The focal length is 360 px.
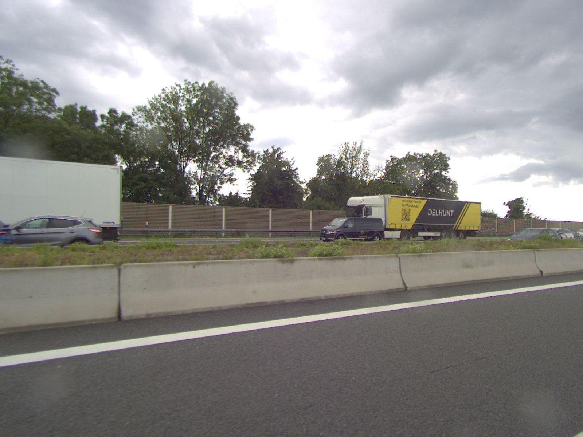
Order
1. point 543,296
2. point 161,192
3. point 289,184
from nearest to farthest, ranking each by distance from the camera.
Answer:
point 543,296 → point 161,192 → point 289,184

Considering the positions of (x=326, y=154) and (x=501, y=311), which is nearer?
(x=501, y=311)

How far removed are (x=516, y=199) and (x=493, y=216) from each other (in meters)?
14.1

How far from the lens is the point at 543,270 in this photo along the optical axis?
11.4 meters

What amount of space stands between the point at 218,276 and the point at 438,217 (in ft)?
108

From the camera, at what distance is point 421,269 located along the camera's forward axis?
886 cm

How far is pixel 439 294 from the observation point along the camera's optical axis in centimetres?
760

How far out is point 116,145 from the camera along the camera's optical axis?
35.7m

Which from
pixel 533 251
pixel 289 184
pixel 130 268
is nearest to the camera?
pixel 130 268

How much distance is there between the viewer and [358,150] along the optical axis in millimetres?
48485

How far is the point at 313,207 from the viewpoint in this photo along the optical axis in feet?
131

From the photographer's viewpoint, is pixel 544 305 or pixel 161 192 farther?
pixel 161 192

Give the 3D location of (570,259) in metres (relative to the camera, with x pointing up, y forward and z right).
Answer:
(-1.41, 12.64, 9.89)

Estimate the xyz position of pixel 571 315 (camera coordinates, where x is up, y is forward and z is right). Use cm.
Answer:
(-158, 599, 471)

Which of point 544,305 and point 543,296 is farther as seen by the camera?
point 543,296

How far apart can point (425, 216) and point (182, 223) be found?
22.9 m

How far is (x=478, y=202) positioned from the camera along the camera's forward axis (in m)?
38.5

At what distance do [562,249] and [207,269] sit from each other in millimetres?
12682

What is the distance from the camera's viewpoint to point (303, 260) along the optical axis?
719cm

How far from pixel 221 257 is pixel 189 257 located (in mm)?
818

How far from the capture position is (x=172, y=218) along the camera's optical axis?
106ft

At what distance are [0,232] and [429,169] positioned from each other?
56396mm

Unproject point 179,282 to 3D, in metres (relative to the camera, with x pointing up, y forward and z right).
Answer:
(-1.02, 5.96, -1.86)
